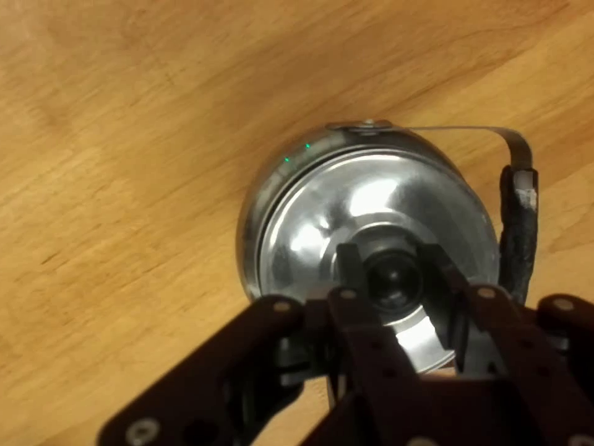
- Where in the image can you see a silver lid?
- (412, 186)
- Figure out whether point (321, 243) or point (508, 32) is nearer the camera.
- point (321, 243)
